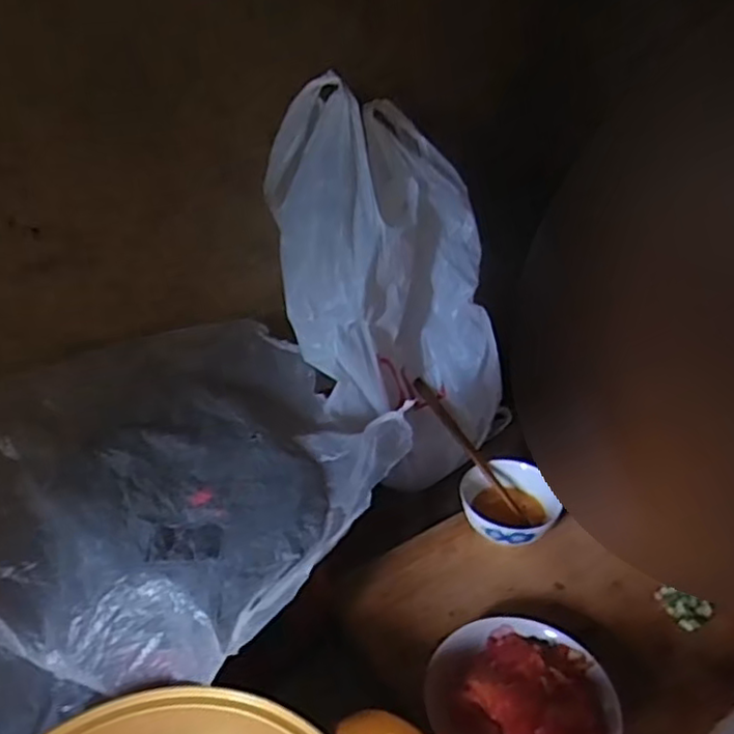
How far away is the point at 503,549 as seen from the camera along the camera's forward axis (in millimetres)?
903

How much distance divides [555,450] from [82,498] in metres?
0.773

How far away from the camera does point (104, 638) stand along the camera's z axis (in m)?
0.609

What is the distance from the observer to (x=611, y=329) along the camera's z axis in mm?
1000

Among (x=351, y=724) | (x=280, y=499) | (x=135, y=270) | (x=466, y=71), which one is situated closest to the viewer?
(x=351, y=724)

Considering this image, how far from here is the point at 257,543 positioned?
643 mm

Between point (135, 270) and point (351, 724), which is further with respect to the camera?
point (135, 270)

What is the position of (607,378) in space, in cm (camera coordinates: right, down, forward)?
(35.4, 1.8, 102.4)

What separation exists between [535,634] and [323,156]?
582mm

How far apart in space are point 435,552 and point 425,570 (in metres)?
0.040

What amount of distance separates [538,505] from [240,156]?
59.1 cm

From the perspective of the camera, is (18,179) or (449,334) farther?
(449,334)

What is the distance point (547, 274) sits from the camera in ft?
3.797

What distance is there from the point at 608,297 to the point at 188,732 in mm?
769

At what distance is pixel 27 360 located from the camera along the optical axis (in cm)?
77.3

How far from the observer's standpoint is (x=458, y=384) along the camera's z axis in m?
1.009

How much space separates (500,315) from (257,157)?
0.583 meters

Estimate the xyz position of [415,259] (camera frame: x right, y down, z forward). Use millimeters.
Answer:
(65, -145, 940)

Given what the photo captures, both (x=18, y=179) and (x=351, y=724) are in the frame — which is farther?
(x=18, y=179)

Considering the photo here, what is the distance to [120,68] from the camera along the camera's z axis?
759 mm

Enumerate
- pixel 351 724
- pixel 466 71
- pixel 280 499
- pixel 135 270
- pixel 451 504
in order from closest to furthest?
pixel 351 724 < pixel 280 499 < pixel 135 270 < pixel 451 504 < pixel 466 71

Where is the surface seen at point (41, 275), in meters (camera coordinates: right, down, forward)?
(-0.359, -0.101, 0.769)

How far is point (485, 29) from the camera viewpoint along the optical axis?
1154 millimetres
